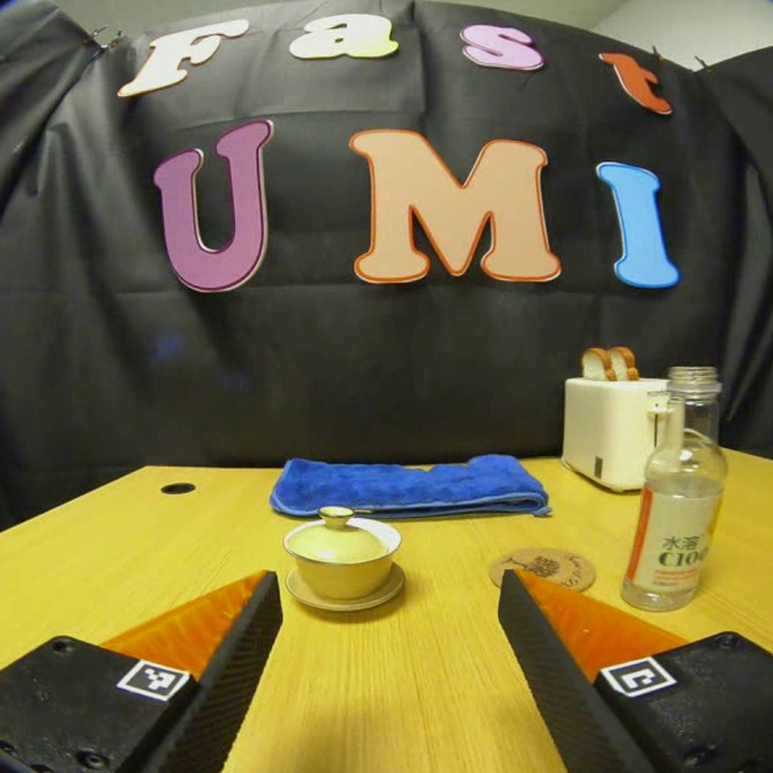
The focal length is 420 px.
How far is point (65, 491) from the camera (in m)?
0.587
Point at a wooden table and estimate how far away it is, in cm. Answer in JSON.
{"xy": [100, 573], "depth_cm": 28.1}
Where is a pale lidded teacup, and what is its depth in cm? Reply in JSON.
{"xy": [342, 556], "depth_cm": 25.0}
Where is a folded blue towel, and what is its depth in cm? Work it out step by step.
Position in the image: (410, 485)
Edge pixels: (272, 490), (541, 485)
Size in the image = √((541 - 272)² + (490 - 485)²) = 269 px
Actual size ≈ 30.8 cm
Depth = focal length × actual size / size in the image = 420 × 30.8 / 269 = 48.1 cm
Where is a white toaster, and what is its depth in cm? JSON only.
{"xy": [609, 425], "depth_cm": 47.1}
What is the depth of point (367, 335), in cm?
63.1
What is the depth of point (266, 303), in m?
0.617
